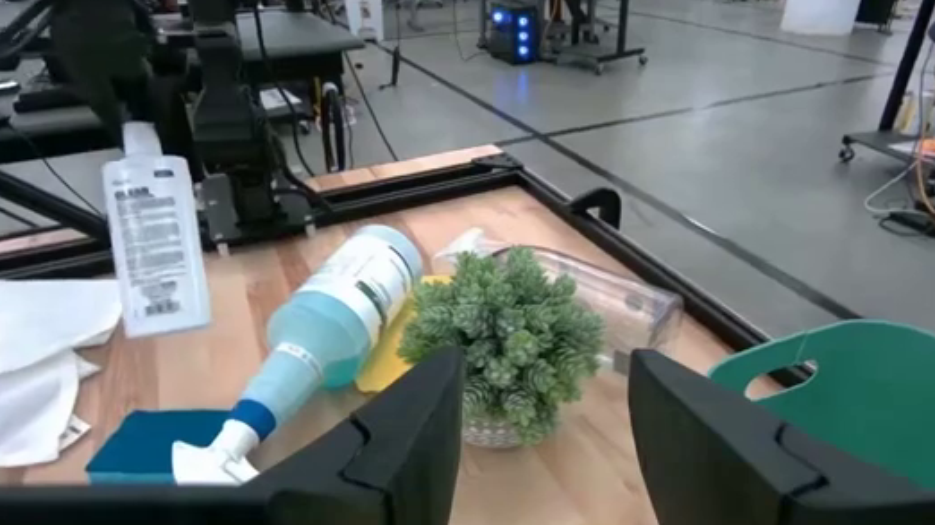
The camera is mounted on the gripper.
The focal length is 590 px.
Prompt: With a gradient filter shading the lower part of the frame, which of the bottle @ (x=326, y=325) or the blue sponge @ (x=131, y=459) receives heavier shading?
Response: the blue sponge

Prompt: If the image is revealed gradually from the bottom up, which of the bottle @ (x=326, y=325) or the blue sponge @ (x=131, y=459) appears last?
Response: the bottle

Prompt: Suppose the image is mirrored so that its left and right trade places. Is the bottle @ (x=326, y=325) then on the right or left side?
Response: right

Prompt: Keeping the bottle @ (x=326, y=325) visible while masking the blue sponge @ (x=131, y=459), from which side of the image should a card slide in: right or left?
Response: left

